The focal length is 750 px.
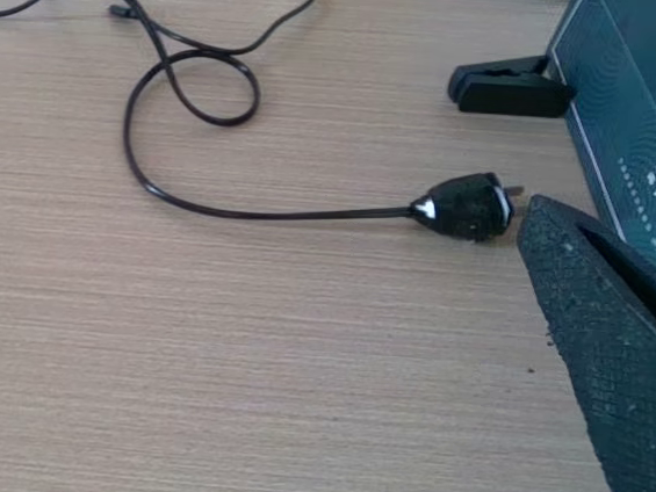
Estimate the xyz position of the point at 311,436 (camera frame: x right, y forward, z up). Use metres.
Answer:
(-0.007, 0.285, -0.073)

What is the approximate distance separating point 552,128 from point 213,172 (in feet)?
0.603

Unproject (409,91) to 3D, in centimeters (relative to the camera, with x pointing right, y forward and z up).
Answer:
(4.2, 42.5, 8.5)

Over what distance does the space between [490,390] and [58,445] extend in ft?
0.559

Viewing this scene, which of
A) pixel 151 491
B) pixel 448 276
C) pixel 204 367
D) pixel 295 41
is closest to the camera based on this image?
pixel 151 491

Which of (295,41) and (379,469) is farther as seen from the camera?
(295,41)

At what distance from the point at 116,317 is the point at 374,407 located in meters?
0.110

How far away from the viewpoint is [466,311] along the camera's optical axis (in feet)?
1.101

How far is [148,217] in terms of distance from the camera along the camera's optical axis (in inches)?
13.31

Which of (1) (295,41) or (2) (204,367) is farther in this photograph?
(1) (295,41)

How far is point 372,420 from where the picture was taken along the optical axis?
295 mm

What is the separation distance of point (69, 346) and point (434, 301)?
15.7cm

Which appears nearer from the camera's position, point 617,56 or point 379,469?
point 379,469

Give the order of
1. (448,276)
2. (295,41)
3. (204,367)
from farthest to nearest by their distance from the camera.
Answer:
(295,41)
(448,276)
(204,367)

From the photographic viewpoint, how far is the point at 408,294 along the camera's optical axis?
0.336 m

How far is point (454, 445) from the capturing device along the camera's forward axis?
295 millimetres

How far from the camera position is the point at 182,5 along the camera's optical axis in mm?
448

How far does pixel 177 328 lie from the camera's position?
0.997ft

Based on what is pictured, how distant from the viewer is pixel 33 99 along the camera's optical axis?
0.378m

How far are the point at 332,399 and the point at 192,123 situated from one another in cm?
16.8

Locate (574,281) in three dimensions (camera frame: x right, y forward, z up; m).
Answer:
(0.034, 0.116, -0.005)

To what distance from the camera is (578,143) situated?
16.19 inches

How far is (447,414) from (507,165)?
149mm
